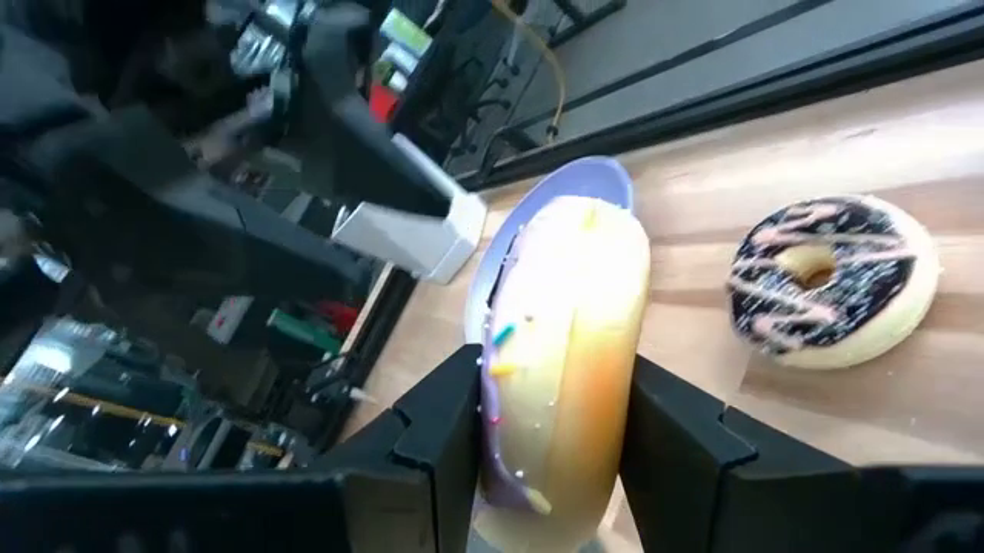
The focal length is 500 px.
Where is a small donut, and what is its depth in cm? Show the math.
Location: (835, 268)
Endpoints: (834, 197), (834, 367)
Span in the image = 367 - 197 = 170 px
Physical span ≈ 7.6 cm
Depth = focal length · physical span / span in the image = 500 · 7.6 / 170 = 22.4 cm
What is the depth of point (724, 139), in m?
0.346
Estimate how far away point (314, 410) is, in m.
0.643
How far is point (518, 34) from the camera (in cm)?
398.6
